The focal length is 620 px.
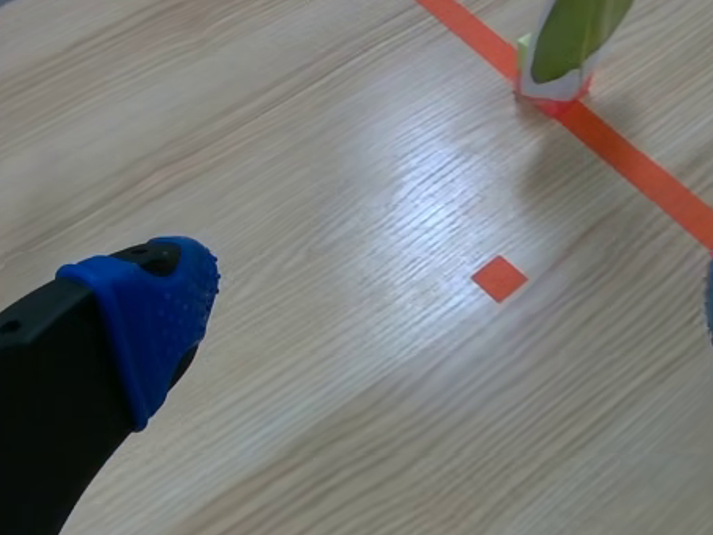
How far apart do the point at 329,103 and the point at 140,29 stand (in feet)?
0.517

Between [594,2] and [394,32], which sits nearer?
[594,2]

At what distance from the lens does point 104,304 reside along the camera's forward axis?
87 millimetres

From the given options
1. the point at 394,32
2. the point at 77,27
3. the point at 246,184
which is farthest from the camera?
the point at 77,27

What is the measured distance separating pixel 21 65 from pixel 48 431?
426 millimetres

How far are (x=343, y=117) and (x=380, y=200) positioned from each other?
65 mm

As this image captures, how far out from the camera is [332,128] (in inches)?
14.33

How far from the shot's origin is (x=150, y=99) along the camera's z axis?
0.396 m

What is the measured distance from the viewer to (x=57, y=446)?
0.082 meters

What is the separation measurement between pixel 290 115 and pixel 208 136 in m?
0.050

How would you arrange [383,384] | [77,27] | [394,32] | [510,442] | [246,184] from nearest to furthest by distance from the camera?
[510,442], [383,384], [246,184], [394,32], [77,27]

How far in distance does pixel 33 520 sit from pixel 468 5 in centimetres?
39.6

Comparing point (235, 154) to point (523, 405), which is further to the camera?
point (235, 154)

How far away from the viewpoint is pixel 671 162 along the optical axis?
1.045 feet

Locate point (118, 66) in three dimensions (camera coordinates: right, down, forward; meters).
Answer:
(-0.156, -0.133, 0.415)

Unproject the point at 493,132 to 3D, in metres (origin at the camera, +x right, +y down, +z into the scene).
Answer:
(0.078, -0.077, 0.345)

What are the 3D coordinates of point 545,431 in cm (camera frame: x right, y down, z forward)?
(8.2, 7.2, 26.6)

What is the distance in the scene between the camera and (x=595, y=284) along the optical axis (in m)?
0.293

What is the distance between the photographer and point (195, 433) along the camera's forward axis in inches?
11.42

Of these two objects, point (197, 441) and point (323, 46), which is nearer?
point (197, 441)

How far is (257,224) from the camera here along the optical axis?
0.339 metres

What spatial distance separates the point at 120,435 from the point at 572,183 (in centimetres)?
28.1

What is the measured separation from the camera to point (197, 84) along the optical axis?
397 millimetres
